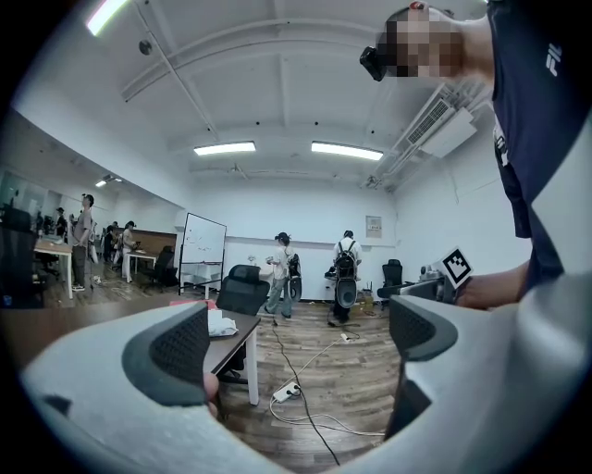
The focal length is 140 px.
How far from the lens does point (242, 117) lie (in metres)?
2.005

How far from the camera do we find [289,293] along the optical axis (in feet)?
7.839

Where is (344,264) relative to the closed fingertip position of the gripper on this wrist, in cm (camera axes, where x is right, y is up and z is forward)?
(70.1, -41.8, 204.0)

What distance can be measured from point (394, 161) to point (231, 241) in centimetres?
431.3

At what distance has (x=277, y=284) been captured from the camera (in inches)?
94.81

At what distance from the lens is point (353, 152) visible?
2015 millimetres

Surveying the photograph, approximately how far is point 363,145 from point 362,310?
344.5 centimetres

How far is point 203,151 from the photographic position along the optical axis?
2.093 metres

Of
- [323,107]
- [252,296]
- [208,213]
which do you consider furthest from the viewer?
[208,213]

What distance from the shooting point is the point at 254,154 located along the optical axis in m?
2.902

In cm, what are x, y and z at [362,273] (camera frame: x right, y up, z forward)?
(154.8, -97.1, 326.4)

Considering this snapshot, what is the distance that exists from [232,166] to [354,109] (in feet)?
9.812

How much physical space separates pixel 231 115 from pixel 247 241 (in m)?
2.762

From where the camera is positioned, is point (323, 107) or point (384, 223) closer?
point (323, 107)

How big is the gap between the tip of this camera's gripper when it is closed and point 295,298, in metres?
2.547

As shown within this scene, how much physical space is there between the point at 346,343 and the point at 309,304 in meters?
1.644

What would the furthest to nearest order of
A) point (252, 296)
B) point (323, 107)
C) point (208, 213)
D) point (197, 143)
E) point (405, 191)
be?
point (208, 213)
point (405, 191)
point (197, 143)
point (323, 107)
point (252, 296)

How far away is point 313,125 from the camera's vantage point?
2173 millimetres

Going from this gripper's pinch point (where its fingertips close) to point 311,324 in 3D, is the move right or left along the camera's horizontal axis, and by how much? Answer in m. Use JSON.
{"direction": "right", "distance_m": 0.182}

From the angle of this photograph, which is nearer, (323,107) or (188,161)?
(323,107)

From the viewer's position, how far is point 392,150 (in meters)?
2.059

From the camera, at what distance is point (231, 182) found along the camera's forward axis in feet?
11.583

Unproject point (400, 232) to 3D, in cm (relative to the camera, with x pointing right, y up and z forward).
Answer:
(265.3, 5.1, 326.4)

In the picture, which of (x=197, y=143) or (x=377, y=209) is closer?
(x=197, y=143)

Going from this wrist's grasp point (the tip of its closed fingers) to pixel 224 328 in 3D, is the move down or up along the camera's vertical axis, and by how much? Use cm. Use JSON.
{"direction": "down", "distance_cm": 37.6}

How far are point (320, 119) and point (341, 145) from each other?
71.0 cm

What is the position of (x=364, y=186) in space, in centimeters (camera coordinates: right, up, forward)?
(175.5, 130.8, 349.1)
